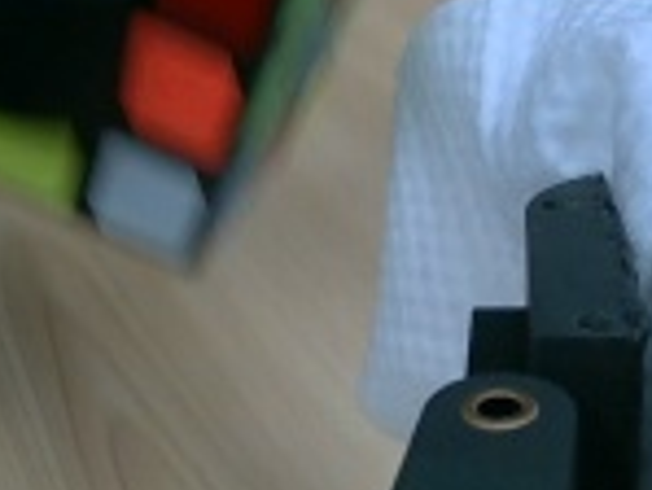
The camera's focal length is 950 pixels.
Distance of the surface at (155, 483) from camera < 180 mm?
No.
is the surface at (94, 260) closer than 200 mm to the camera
No.
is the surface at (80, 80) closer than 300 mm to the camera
Yes.
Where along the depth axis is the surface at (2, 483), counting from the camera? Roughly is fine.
Around 249 mm.
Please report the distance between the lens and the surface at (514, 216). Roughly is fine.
Around 120 mm.
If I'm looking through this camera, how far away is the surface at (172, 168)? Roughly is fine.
Around 135 mm.
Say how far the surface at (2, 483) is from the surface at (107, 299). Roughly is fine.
Around 58 mm.
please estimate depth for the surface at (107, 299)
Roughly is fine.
Around 288 mm.
